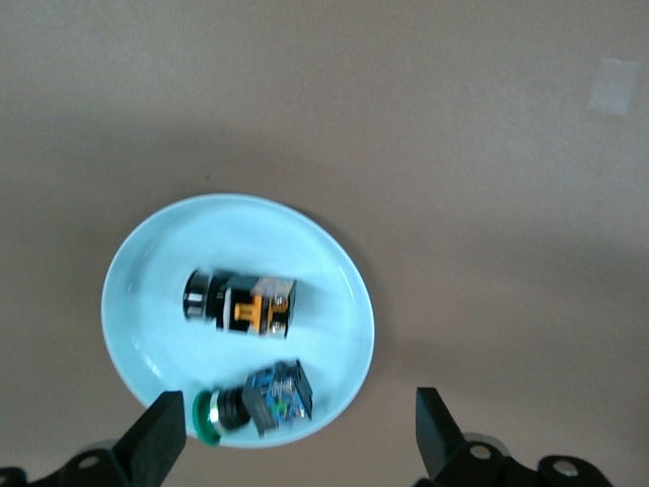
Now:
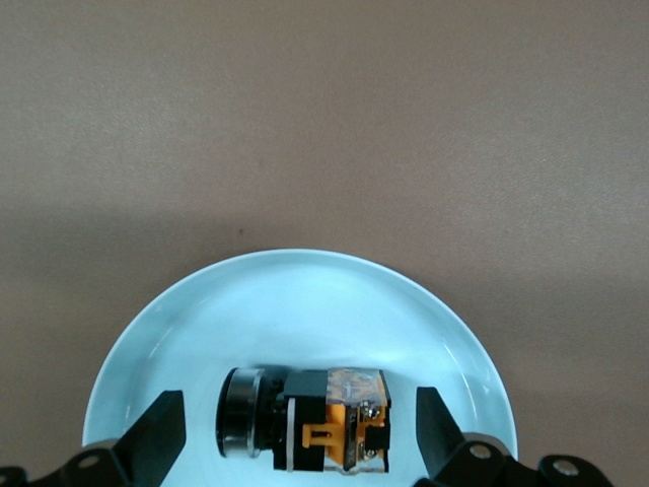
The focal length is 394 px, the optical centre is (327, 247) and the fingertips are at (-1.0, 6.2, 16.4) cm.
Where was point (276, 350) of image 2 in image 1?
[228, 259]
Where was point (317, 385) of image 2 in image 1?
[248, 284]
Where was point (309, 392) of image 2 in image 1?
[241, 287]
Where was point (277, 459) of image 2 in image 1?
[218, 322]
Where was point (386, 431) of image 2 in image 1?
[286, 316]
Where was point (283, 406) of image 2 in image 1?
[223, 293]
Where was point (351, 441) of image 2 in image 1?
[264, 318]
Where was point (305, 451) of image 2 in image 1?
[236, 322]
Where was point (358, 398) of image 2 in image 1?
[271, 294]
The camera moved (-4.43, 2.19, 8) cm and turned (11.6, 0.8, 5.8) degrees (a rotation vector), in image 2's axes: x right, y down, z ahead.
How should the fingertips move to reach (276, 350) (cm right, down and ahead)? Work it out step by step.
Match in image 1: (228, 259)
Lens distortion: small
Corrected for the turn = (228, 259) rotated by (-11.6, -0.8, -5.8) degrees = (225, 351)
Parallax in x = 225 − 276 = -51 px
Pixels from centre = 225 − 327 = -102 px
Depth = (focal length × move right − pixels from centre × move ahead) ÷ parallax = (394 × (-4.43) − (-102) × 8) ÷ (-51) = (-1745.42 − (-816)) ÷ (-51) = -929.42 ÷ (-51) = 18.2 cm
Right of the camera = (x − centre x) × depth ÷ focal length = (276 − 327) × 18.2 ÷ 394 = -2.4 cm
Down from the camera = (y − centre y) × depth ÷ focal length = (350 − 247) × 18.2 ÷ 394 = 4.8 cm
From the fingertips = (right, down, depth) − fingertips = (-2.4, 4.8, 18.2) − (-1.0, 6.2, 16.4) = (-1.4, -1.4, 1.8) cm
Between the fingers? no
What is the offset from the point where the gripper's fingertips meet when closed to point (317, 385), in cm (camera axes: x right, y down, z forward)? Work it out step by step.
Match in image 1: (248, 284)
Lens distortion: small
Corrected for the turn = (248, 284) rotated by (-11.6, -0.8, -5.8) degrees = (247, 376)
Parallax in x = 247 − 317 = -70 px
Pixels from centre = 247 − 327 = -80 px
Depth = (focal length × move right − pixels from centre × move ahead) ÷ parallax = (394 × (-4.43) − (-80) × 8) ÷ (-70) = (-1745.42 − (-640)) ÷ (-70) = -1105.42 ÷ (-70) = 15.8 cm
Right of the camera = (x − centre x) × depth ÷ focal length = (317 − 327) × 15.8 ÷ 394 = -0.4 cm
Down from the camera = (y − centre y) × depth ÷ focal length = (385 − 247) × 15.8 ÷ 394 = 5.5 cm
From the fingertips = (right, down, depth) − fingertips = (-0.4, 5.5, 15.8) − (-1.0, 6.2, 16.4) = (0.6, -0.7, -0.6) cm
Between the fingers? yes
